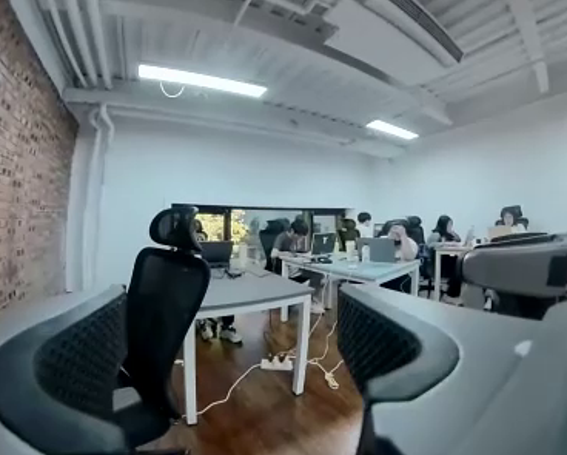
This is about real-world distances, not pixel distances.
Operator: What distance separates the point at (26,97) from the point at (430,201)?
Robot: A string stretched from the point at (26,97) to the point at (430,201) would measure 5.55 m.
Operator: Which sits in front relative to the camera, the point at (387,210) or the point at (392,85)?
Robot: Measured from the camera, the closer of the point at (387,210) and the point at (392,85) is the point at (392,85).
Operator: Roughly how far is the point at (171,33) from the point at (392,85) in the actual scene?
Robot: The point at (171,33) and the point at (392,85) are 2.50 m apart.
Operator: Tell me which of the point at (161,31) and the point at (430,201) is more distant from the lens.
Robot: Depth comparison of the point at (161,31) and the point at (430,201): the farther is the point at (430,201).
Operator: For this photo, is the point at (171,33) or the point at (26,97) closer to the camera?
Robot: In the depth comparison of the point at (171,33) and the point at (26,97), the closer one is the point at (26,97).
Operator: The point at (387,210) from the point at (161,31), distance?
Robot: The point at (161,31) lies at a distance from the point at (387,210) of about 4.88 m.
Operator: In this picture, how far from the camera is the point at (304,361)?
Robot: In this image, the depth of the point at (304,361) is roughly 1.47 m.
